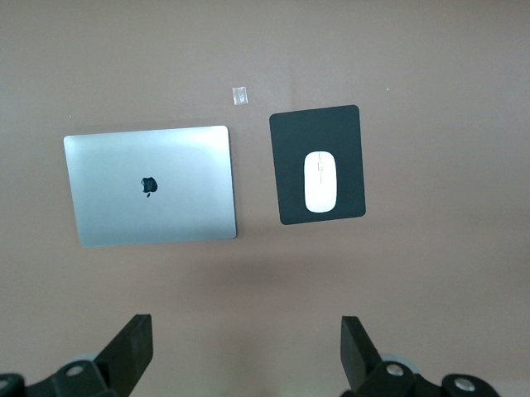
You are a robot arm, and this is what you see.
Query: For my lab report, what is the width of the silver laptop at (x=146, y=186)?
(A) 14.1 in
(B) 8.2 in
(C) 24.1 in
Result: (B)
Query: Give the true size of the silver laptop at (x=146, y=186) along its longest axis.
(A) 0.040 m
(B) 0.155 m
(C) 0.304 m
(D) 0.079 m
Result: (C)
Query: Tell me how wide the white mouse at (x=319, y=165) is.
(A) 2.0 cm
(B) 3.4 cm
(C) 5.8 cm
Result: (C)
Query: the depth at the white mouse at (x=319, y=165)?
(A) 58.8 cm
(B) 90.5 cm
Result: (A)
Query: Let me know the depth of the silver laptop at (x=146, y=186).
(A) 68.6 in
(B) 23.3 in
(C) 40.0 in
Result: (B)
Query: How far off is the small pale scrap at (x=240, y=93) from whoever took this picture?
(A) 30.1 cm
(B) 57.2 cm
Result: (B)
